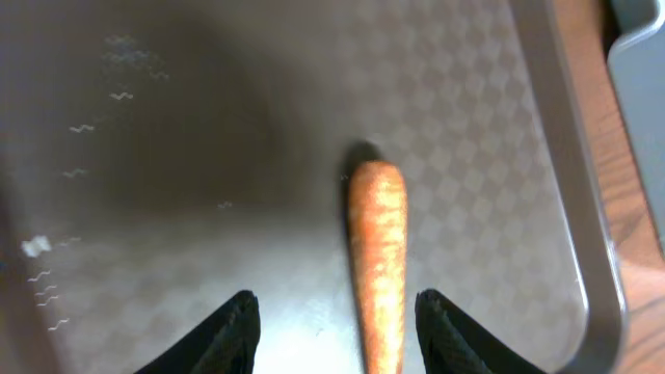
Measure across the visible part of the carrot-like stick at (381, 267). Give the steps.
Physical size ≈ 2.4 cm
Opposite edges: (353, 267), (404, 267)
Size in the image = 404 − 353 = 51 px
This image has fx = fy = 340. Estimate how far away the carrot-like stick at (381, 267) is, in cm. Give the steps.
Depth = focal length × physical size / size in the image = 340 × 2.4 / 51 = 16.0 cm
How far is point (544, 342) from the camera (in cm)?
20.6
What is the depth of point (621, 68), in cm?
21.8
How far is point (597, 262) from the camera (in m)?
0.210
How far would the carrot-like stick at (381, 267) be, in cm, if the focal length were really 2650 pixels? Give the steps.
Depth = focal length × physical size / size in the image = 2650 × 2.4 / 51 = 124.7 cm
